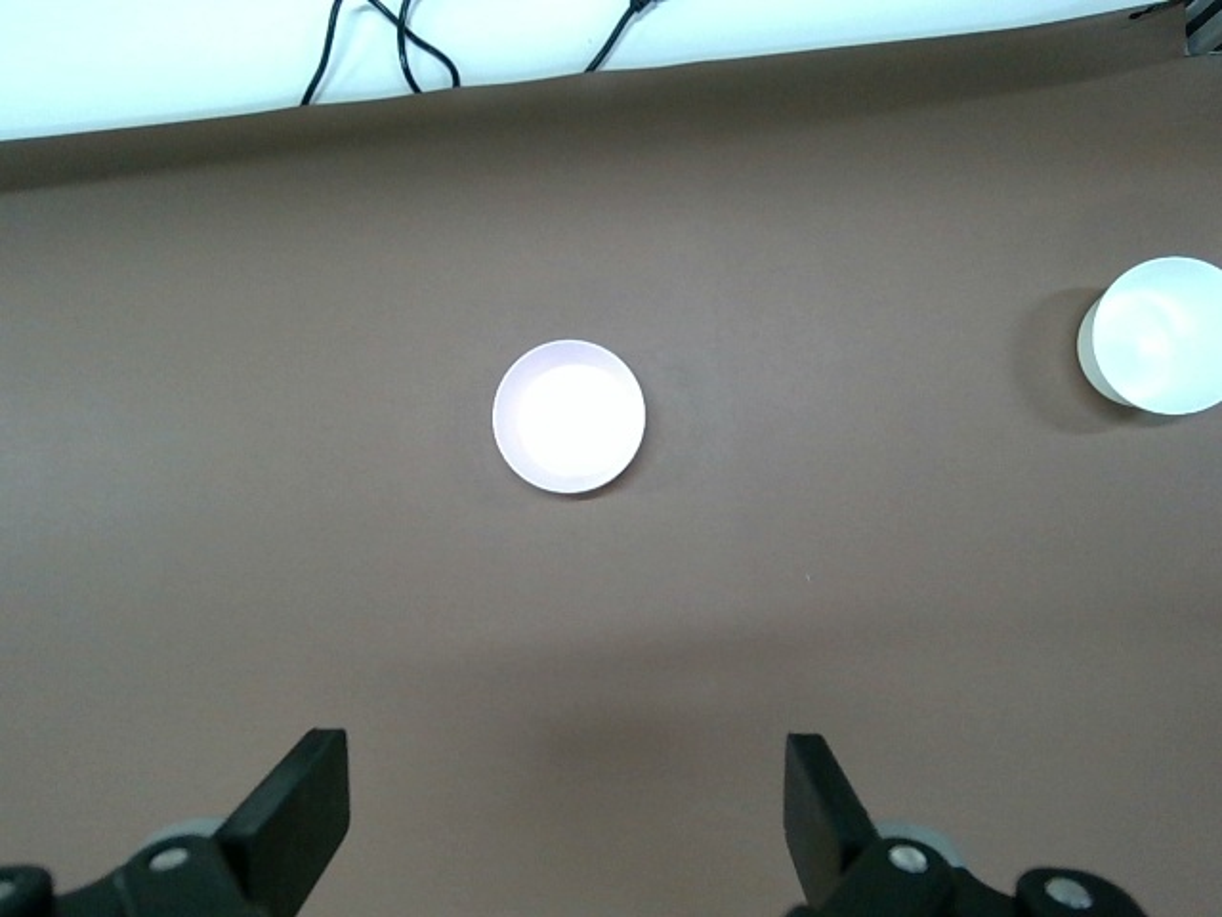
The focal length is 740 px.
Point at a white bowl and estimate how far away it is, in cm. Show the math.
Position in the image: (1158, 337)
Edges: (1148, 260), (1148, 411)
Size in the image = 411 - 260 = 151 px
Actual size ≈ 11.4 cm
Depth = focal length * actual size / size in the image = 740 * 11.4 / 151 = 55.9 cm
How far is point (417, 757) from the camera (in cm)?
61.5
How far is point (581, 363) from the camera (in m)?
0.608
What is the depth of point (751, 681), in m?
0.599
